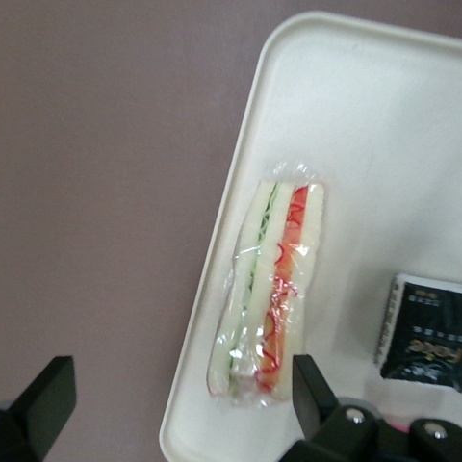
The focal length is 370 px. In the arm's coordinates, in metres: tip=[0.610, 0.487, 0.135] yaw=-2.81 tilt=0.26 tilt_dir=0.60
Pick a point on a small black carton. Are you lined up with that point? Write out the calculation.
Small black carton: at (432, 332)
Spot straight below the gripper: (227, 291)
Error right in the image ≈ 0.130 m
Error up in the image ≈ -0.034 m
Image right, in the arm's axes = (cos(yaw), sin(yaw)) = (cos(-2.81), sin(-2.81)) = (-0.946, -0.326)
Image up, in the arm's axes = (-sin(yaw), cos(yaw)) = (0.326, -0.946)
Move = error right × image right + error up × image up = 0.130 × (-0.946, -0.326) + (-0.034) × (0.326, -0.946) = (-0.134, -0.010) m
Target = tip + move = (0.610, 0.487) + (-0.134, -0.010) = (0.476, 0.477) m
Length of the move = √((-0.134)² + (-0.010)²) = 0.134 m
Lined up (within 0.02 m)? 0.134 ≥ 0.02, so no
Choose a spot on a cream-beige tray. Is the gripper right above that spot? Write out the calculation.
Cream-beige tray: at (349, 115)
Spot straight below the gripper: (227, 291)
Error right in the image ≈ 0.073 m
Error up in the image ≈ 0.109 m
Image right, in the arm's axes = (cos(yaw), sin(yaw)) = (cos(-2.81), sin(-2.81)) = (-0.946, -0.326)
Image up, in the arm's axes = (-sin(yaw), cos(yaw)) = (0.326, -0.946)
Move = error right × image right + error up × image up = 0.073 × (-0.946, -0.326) + 0.109 × (0.326, -0.946) = (-0.034, -0.127) m
Target = tip + move = (0.610, 0.487) + (-0.034, -0.127) = (0.576, 0.360) m
Length of the move = √((-0.034)² + (-0.127)²) = 0.131 m
Lined up (within 0.02 m)? 0.131 ≥ 0.02, so no
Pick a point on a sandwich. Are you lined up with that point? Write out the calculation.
Sandwich: at (269, 289)
Spot straight below the gripper: (227, 291)
Error right in the image ≈ 0.026 m
Error up in the image ≈ 0.005 m
Image right, in the arm's axes = (cos(yaw), sin(yaw)) = (cos(-2.81), sin(-2.81)) = (-0.946, -0.326)
Image up, in the arm's axes = (-sin(yaw), cos(yaw)) = (0.326, -0.946)
Move = error right × image right + error up × image up = 0.026 × (-0.946, -0.326) + 0.005 × (0.326, -0.946) = (-0.023, -0.013) m
Target = tip + move = (0.610, 0.487) + (-0.023, -0.013) = (0.587, 0.474) m
Length of the move = √((-0.023)² + (-0.013)²) = 0.026 m
Lined up (within 0.02 m)? 0.026 ≥ 0.02, so no
